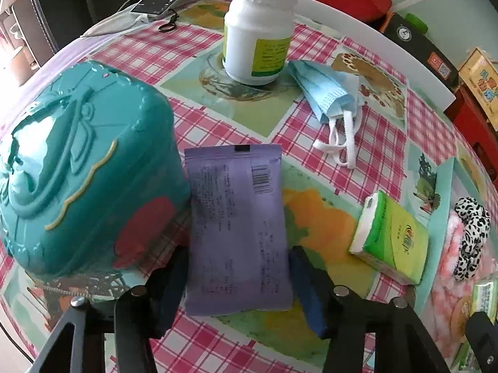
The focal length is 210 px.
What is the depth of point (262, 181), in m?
0.125
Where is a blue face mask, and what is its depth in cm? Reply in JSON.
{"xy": [330, 91], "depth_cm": 13.7}
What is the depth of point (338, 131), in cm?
16.0
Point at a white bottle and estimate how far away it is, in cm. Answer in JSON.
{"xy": [260, 17], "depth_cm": 11.1}
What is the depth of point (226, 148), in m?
0.132
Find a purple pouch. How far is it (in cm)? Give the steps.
Location: (239, 261)
Edges: (191, 232), (285, 225)
Apparent span = √((285 - 191)² + (232 - 225)²) = 94 px
Physical span ≈ 5.3 cm
Depth = focal length × physical span / apparent span = 210 × 5.3 / 94 = 11.8 cm
